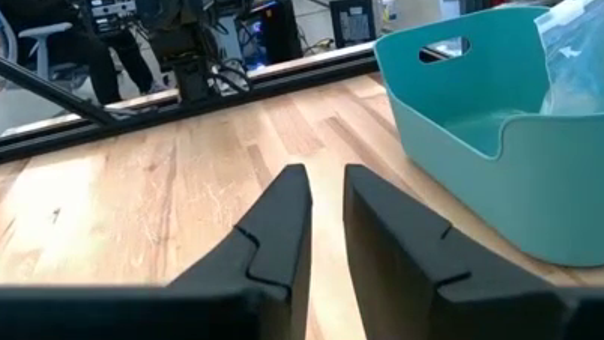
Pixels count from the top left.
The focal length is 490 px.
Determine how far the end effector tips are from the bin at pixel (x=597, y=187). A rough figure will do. 10 in.
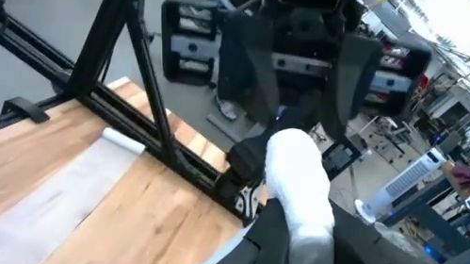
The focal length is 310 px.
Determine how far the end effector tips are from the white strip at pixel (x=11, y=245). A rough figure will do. 17 in.
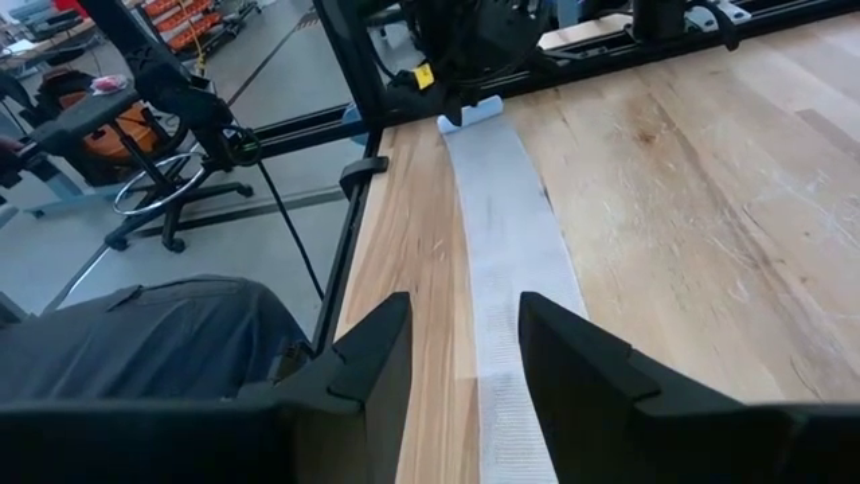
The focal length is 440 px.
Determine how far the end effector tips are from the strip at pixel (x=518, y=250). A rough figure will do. 10 in.
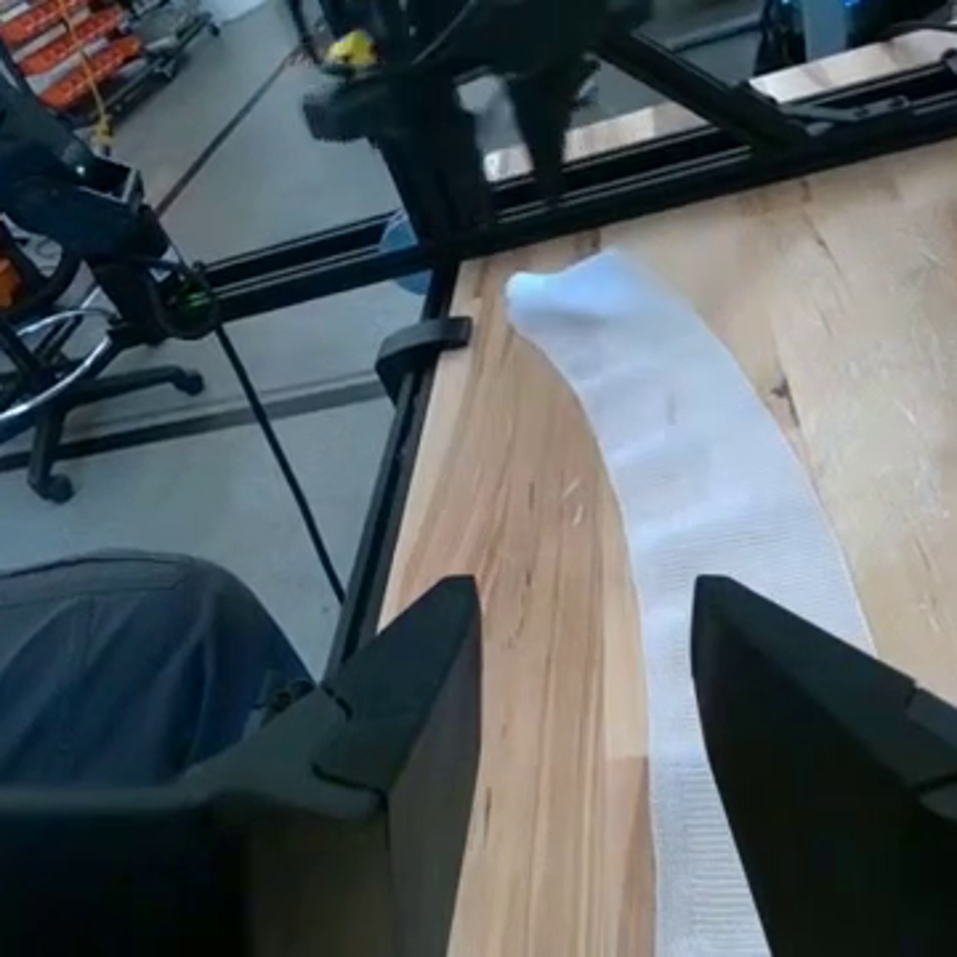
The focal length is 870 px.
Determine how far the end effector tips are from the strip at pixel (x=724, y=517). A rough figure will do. 10 in.
